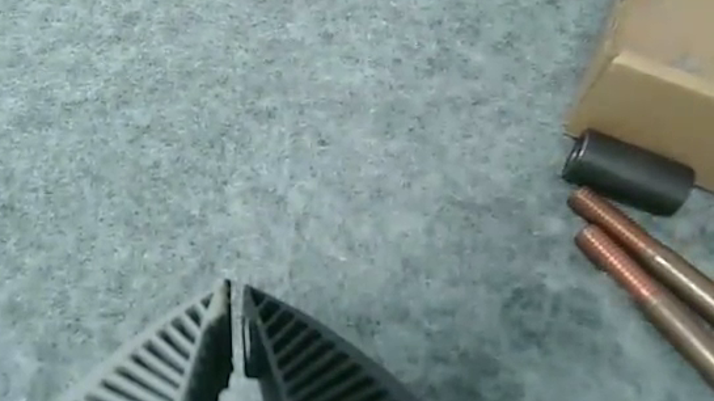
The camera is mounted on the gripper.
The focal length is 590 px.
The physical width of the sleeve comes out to 1.8 cm.
